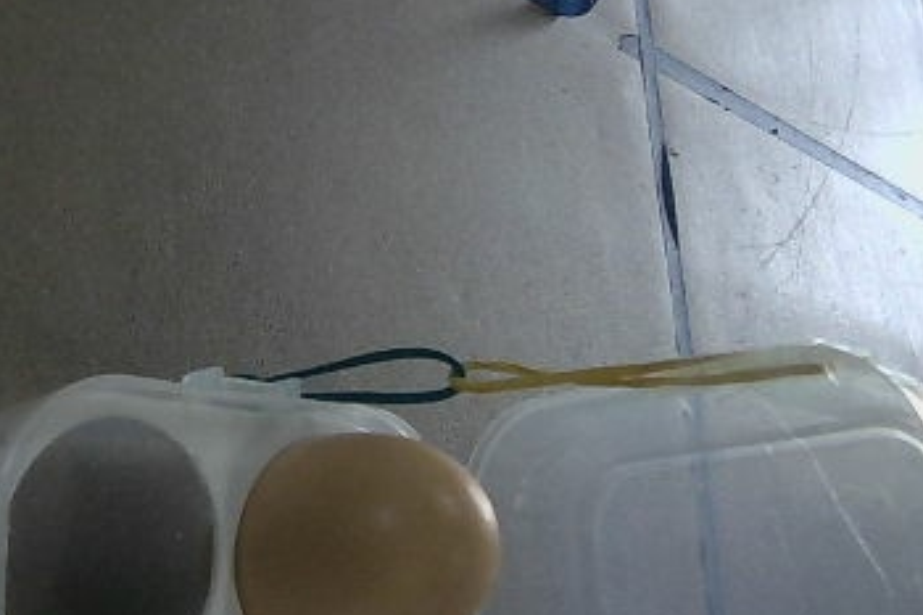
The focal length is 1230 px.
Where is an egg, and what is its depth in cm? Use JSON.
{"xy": [370, 545], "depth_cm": 20.9}
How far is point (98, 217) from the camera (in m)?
0.246
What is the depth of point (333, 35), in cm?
32.0
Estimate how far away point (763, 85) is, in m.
0.555
